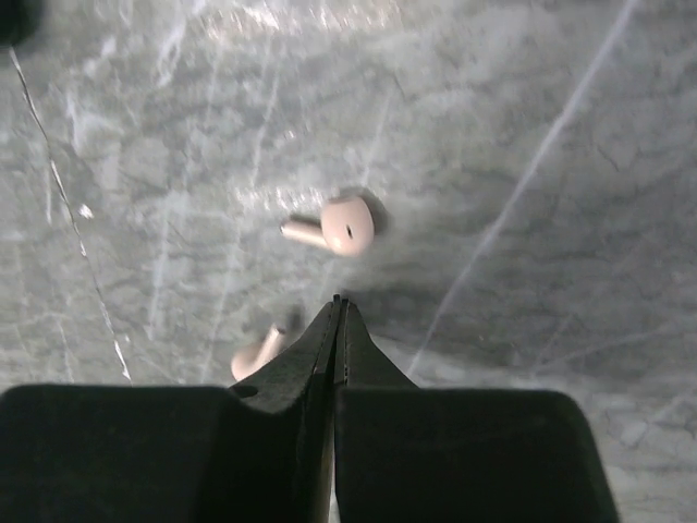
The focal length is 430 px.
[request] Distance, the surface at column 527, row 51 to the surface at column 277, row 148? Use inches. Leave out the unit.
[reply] 2.9
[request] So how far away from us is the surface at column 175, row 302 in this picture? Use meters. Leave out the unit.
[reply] 0.175
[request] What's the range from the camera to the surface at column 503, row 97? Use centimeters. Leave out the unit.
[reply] 10.7
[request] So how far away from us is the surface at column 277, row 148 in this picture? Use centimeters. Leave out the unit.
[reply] 13.2
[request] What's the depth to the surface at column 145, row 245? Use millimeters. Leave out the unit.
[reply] 166
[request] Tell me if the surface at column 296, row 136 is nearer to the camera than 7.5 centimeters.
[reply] no
